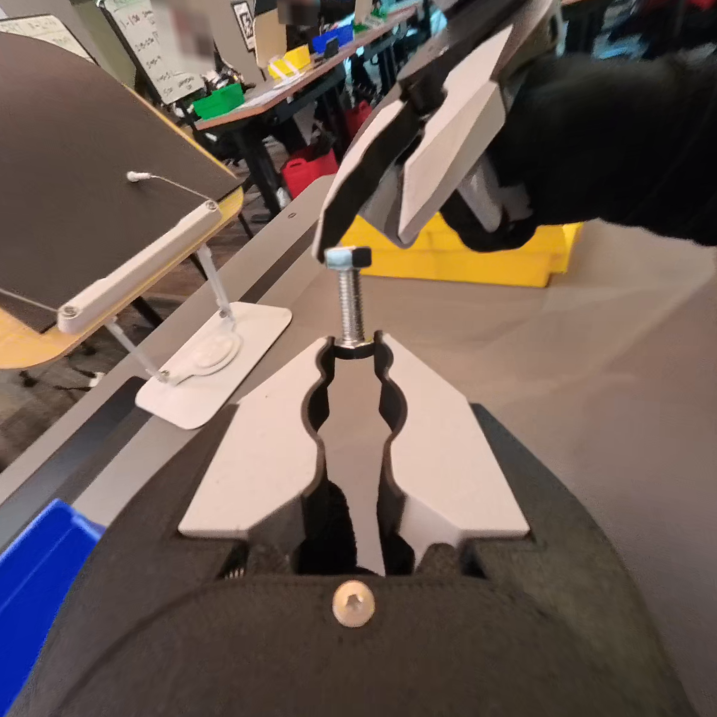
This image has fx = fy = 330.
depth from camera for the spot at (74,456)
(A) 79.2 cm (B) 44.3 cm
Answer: B
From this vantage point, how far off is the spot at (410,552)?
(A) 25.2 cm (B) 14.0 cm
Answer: A
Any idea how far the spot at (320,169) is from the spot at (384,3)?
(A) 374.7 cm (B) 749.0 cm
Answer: A
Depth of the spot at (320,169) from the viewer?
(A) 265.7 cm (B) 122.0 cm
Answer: A
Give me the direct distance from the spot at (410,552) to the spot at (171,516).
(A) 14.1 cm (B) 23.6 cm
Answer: B
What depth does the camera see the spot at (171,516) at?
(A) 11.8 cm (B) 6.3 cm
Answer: B
